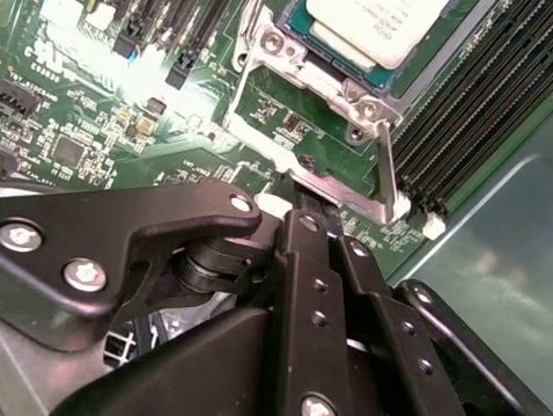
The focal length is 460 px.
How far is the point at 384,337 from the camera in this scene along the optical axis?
90 mm

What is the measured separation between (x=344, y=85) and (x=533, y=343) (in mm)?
115

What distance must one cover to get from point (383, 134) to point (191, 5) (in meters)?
0.09

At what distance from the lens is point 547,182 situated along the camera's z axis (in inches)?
7.14

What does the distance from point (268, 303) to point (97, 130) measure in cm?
13.2

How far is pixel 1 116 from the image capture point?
189 millimetres

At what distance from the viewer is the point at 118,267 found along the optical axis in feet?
0.25

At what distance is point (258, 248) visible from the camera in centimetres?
11.7

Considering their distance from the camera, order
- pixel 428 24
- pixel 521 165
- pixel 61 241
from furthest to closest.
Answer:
pixel 521 165, pixel 428 24, pixel 61 241

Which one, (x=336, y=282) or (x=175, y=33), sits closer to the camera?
(x=336, y=282)

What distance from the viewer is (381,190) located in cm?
19.2

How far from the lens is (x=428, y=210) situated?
0.20 meters

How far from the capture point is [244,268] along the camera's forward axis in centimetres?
11.6

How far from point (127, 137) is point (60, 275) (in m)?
0.14

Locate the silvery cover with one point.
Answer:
[362,187]

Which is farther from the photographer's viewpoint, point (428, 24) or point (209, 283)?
point (428, 24)

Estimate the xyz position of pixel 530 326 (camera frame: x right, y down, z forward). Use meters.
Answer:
(0.087, 0.040, 0.157)

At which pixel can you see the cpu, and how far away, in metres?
(385, 1), 0.164 metres

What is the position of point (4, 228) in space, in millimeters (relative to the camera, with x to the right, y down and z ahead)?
(-42, 3, 69)
